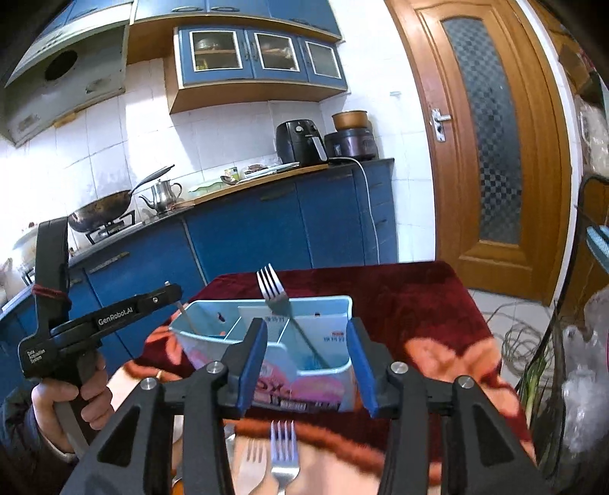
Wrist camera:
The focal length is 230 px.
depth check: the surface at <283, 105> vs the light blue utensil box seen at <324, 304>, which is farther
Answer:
the surface at <283, 105>
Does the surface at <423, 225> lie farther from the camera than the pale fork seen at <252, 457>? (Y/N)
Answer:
Y
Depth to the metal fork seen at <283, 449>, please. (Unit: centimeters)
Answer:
17.2 cm
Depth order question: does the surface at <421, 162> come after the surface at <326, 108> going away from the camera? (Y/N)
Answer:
N
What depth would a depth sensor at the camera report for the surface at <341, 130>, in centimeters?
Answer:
120.7 cm
